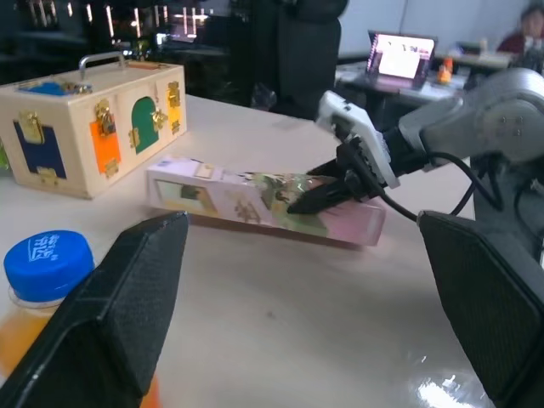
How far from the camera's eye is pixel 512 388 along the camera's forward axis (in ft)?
0.207

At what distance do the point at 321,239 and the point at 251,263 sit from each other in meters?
0.088

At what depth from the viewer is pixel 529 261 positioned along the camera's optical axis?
0.215ft

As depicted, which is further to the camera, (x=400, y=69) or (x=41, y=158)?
(x=400, y=69)

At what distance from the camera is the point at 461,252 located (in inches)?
3.09

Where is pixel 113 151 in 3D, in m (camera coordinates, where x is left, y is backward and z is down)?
(0.212, -0.444, -0.072)

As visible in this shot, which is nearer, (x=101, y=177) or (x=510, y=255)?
(x=510, y=255)

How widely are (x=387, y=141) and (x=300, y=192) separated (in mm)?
97

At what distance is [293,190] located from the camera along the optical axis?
1.118 ft

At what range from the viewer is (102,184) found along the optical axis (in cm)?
43.8

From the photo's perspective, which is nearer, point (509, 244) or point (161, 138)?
point (509, 244)

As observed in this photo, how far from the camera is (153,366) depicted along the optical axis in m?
0.073

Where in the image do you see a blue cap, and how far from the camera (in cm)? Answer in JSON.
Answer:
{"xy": [43, 264], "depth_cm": 11.5}

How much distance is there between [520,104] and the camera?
0.253 metres

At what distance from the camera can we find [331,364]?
9.84 inches

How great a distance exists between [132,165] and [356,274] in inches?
13.86

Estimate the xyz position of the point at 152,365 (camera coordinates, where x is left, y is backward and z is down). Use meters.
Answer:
(0.026, -0.073, 0.035)

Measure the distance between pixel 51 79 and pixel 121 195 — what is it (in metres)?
0.185
